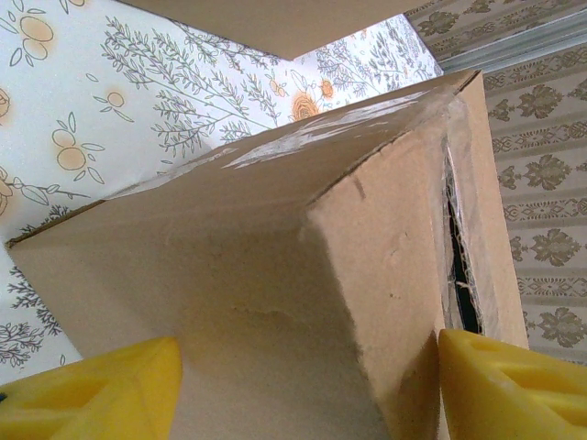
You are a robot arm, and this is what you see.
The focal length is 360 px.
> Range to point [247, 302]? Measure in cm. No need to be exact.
7
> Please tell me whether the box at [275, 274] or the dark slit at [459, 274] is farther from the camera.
dark slit
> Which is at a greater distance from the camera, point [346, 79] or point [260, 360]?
point [346, 79]
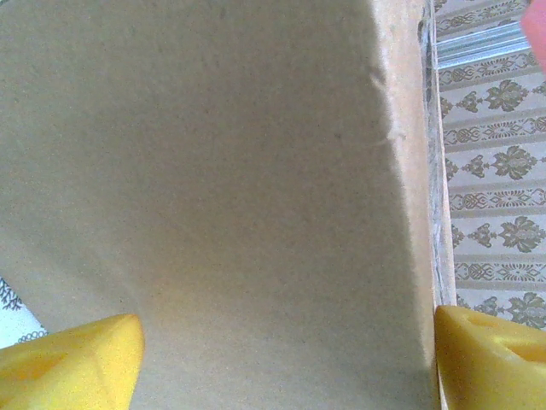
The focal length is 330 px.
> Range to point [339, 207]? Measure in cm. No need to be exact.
7
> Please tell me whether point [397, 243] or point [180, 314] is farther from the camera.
point [180, 314]
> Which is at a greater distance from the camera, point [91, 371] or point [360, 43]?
point [91, 371]
